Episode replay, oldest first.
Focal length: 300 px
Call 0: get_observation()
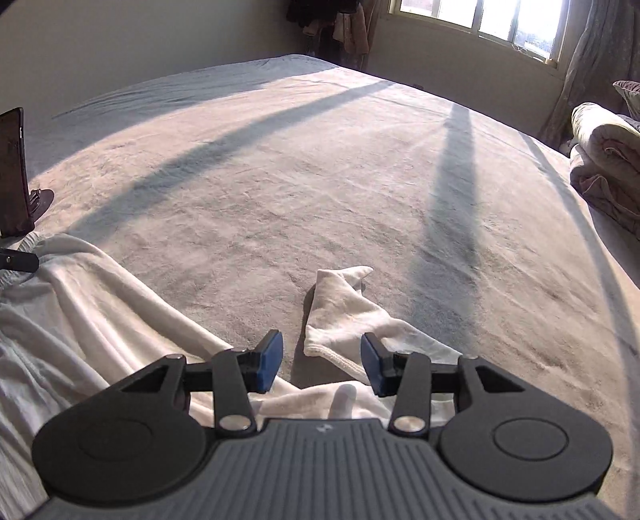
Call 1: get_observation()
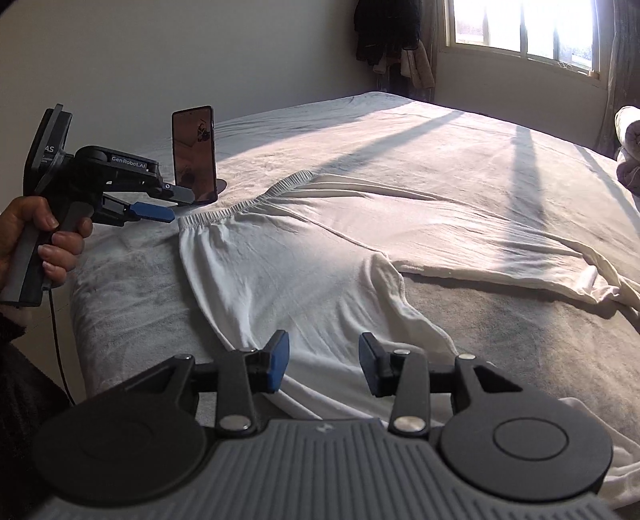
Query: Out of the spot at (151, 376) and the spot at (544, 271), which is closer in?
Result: spot at (151, 376)
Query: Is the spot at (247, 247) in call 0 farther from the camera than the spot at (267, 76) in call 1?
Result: no
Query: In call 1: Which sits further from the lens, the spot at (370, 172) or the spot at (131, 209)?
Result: spot at (370, 172)
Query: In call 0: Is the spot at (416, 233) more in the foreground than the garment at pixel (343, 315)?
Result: no
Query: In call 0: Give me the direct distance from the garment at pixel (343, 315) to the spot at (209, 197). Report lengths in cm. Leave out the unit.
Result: 20.8
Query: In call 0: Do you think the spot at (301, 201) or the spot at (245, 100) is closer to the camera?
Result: spot at (301, 201)
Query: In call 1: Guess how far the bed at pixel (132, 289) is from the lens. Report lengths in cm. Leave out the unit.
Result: 28.0
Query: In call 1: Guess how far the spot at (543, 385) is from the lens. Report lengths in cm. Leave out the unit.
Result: 16.5
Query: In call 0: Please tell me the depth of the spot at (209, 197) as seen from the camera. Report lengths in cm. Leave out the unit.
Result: 30.9
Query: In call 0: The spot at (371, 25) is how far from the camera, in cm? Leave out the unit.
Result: 179.1
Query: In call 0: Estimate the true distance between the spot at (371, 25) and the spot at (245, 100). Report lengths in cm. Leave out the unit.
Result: 201.2
